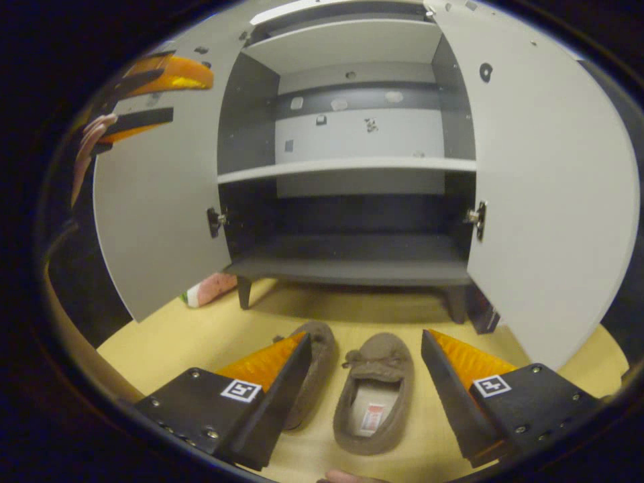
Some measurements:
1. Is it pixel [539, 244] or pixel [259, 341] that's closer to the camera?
Pixel [539, 244].
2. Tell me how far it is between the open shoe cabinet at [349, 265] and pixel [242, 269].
0.204 m.
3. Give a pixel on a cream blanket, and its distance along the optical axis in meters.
Not in view.
